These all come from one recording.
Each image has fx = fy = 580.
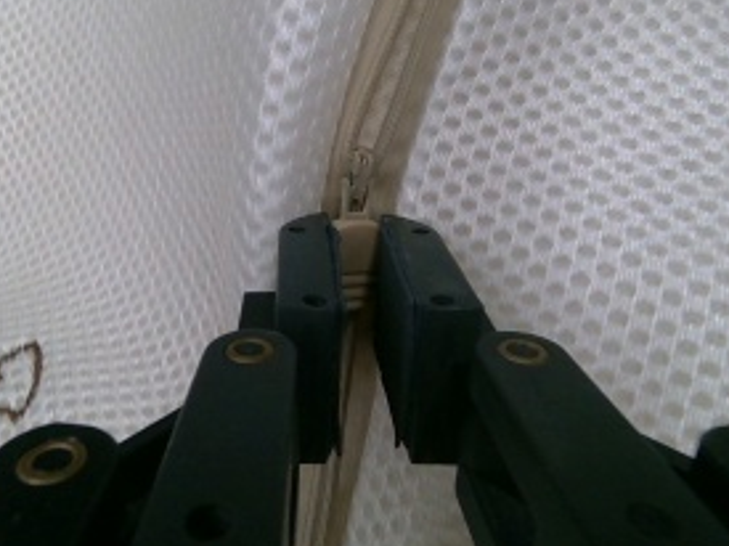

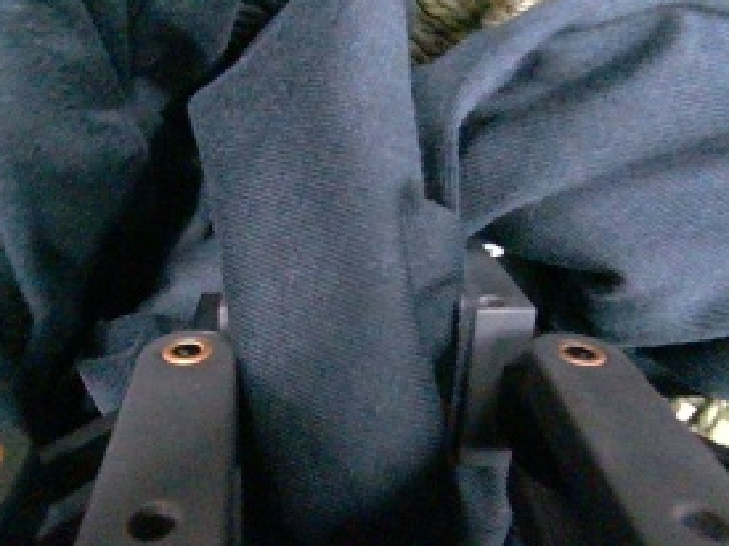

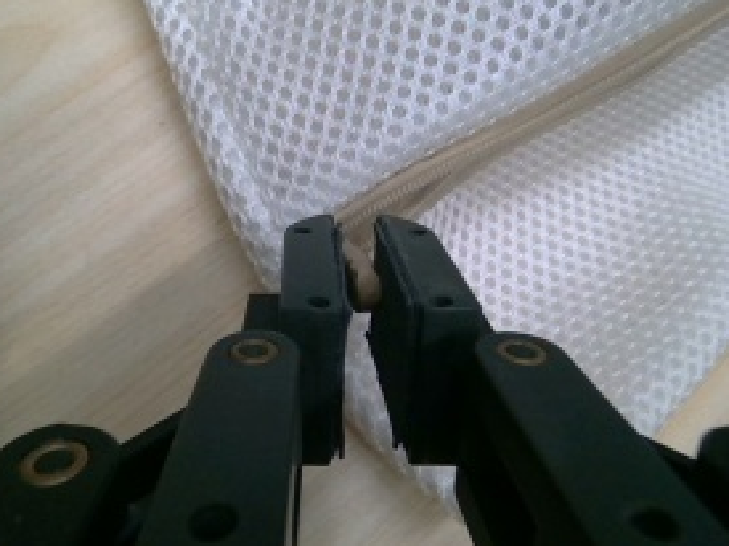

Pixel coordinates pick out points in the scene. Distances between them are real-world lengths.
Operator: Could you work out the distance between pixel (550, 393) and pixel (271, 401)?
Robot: 3.1 cm
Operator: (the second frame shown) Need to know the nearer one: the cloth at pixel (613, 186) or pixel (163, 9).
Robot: The cloth at pixel (613, 186)
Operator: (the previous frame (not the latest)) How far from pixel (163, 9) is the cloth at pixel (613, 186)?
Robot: 10.6 cm
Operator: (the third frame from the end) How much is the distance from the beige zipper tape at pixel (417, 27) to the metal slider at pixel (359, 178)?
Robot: 3.0 cm
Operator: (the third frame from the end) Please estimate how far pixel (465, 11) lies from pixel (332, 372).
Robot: 7.7 cm
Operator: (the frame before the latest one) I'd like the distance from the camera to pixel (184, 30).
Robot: 13.4 cm
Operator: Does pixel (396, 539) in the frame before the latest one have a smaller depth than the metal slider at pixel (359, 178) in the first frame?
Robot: Yes
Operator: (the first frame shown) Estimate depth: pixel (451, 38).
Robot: 11.1 cm
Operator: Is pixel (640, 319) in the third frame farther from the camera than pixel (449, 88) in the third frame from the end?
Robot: Yes
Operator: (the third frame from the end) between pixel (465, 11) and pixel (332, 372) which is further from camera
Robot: Pixel (465, 11)
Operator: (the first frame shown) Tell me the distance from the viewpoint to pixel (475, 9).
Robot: 11.4 cm
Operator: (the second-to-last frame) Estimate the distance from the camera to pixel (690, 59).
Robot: 9.8 cm
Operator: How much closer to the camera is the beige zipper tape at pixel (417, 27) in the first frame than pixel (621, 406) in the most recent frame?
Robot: 2.4 cm
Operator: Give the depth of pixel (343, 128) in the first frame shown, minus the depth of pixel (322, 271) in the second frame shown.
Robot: 2.9 cm
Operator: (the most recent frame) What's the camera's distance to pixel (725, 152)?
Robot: 16.3 cm
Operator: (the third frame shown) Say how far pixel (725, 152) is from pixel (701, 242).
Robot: 3.3 cm
